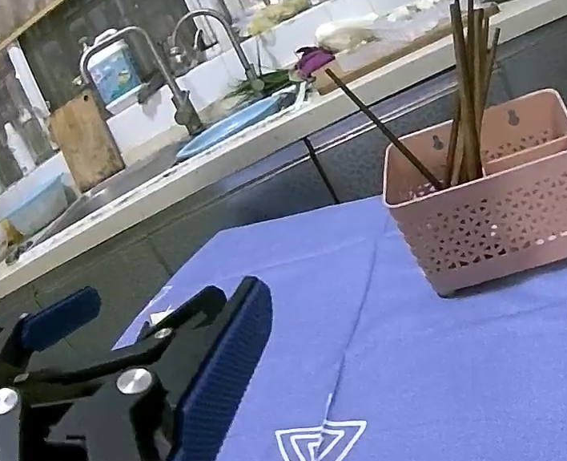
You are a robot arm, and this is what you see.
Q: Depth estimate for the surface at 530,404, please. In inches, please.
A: approx. 11.2 inches
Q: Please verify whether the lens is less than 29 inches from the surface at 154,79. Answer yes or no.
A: no
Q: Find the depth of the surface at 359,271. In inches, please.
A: approx. 20.9 inches
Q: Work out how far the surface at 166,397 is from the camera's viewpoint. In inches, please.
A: approx. 3.5 inches
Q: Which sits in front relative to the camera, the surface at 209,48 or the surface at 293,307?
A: the surface at 293,307
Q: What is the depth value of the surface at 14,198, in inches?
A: approx. 62.6 inches
